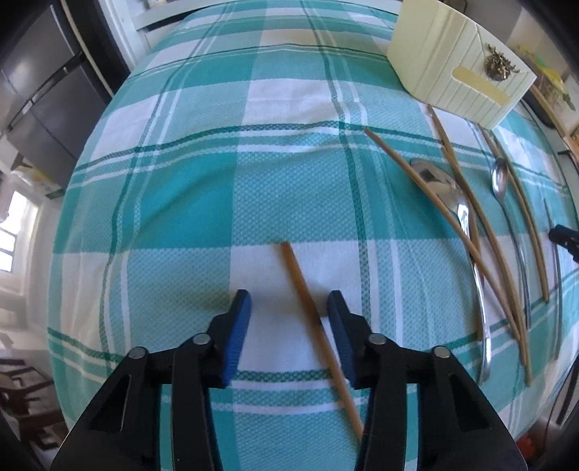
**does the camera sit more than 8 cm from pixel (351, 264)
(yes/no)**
yes

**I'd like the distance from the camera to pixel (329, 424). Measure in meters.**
0.100 m

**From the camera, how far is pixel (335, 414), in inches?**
4.0 in

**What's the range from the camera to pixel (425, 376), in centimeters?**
6.0 cm

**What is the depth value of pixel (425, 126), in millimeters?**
167 mm

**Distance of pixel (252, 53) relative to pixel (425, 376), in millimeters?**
324 mm

